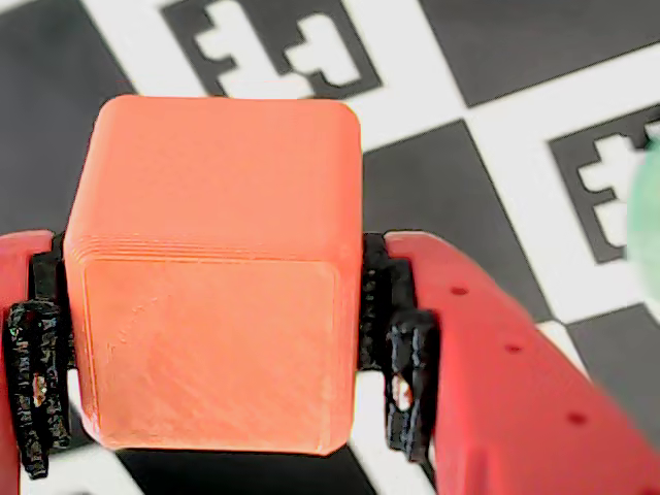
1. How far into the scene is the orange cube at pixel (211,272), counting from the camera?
0.104 m
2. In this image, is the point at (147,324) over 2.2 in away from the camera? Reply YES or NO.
YES
